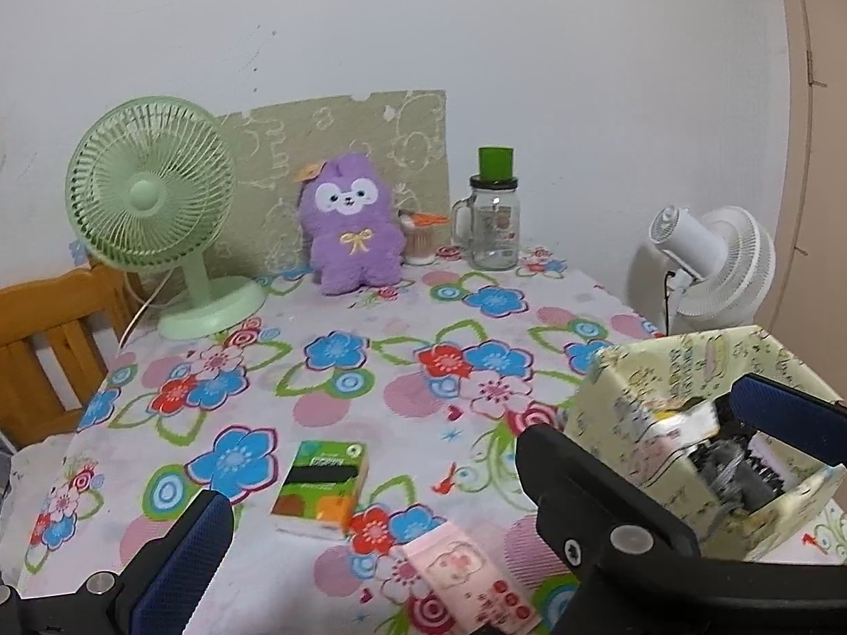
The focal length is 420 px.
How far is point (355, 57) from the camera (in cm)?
52.0
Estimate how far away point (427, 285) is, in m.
0.597
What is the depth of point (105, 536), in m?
0.264
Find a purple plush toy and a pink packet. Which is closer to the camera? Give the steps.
Purple plush toy: at (345, 209), depth ~ 56.1 cm
Pink packet: at (494, 614), depth ~ 21.1 cm
Depths: 21.1 < 56.1
Answer: pink packet
